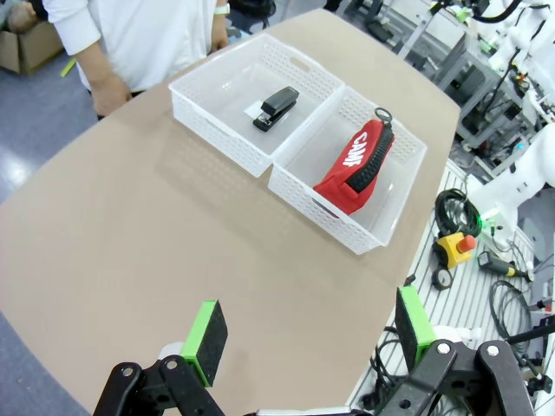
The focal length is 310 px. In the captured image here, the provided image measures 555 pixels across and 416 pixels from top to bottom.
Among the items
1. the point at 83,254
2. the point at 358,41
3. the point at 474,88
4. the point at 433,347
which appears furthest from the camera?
the point at 474,88

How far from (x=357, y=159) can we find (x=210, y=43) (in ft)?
1.829

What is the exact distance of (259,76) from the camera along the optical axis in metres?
0.648

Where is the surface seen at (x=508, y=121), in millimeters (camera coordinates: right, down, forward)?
(1816, -724, 1955)

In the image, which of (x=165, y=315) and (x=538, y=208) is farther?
(x=538, y=208)

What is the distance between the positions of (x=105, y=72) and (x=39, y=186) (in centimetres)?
31.1

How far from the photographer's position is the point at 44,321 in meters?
0.320

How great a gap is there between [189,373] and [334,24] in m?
1.067

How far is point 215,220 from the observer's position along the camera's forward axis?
1.532 ft

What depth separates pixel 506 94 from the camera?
1.787 m

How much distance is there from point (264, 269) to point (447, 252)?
0.519 m

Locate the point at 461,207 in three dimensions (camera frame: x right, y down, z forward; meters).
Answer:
(0.549, -0.016, 0.840)

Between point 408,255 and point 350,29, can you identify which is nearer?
point 408,255

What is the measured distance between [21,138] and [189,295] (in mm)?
1688

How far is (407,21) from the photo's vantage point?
110.20 inches

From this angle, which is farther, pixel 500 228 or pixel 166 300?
pixel 500 228

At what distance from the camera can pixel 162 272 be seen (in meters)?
0.407

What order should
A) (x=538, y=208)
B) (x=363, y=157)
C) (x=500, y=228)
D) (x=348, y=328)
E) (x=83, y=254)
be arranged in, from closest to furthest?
(x=83, y=254)
(x=348, y=328)
(x=363, y=157)
(x=500, y=228)
(x=538, y=208)

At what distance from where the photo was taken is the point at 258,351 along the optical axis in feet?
1.305

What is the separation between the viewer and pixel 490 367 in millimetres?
73

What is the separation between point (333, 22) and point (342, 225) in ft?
2.558

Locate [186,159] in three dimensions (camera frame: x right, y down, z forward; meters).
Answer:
(-0.152, -0.088, 0.500)

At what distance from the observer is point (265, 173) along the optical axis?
1.744 feet
